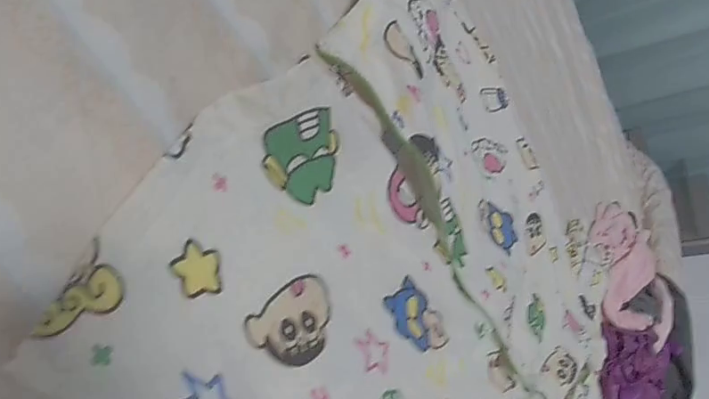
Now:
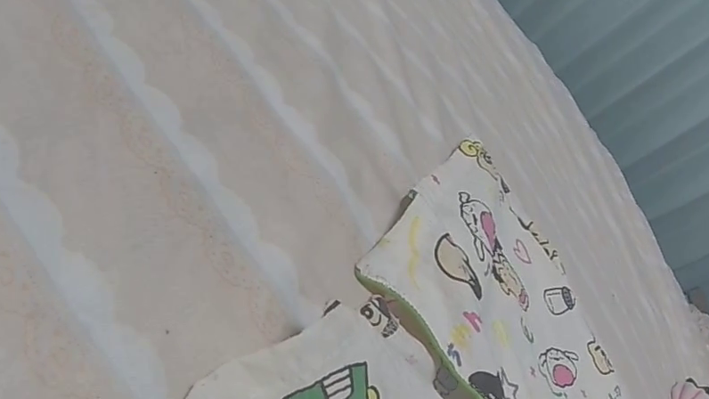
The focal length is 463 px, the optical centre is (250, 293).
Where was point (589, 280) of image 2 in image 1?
[526, 93]
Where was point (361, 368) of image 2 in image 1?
[326, 112]
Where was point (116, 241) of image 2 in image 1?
[125, 8]
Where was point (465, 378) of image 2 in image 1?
[407, 139]
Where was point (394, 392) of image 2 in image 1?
[350, 139]
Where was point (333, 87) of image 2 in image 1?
out of view
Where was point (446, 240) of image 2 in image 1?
[394, 26]
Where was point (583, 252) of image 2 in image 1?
[523, 66]
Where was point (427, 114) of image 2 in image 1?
out of view
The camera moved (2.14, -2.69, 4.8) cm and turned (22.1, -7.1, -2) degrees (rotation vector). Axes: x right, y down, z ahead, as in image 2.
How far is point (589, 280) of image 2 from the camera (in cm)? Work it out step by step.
Same point in image 1: (526, 93)
Lens distortion: too large to triangulate
Depth: about 44.8 cm
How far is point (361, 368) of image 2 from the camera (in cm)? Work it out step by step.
Same point in image 1: (326, 112)
Lens distortion: too large to triangulate
Depth: about 17.0 cm
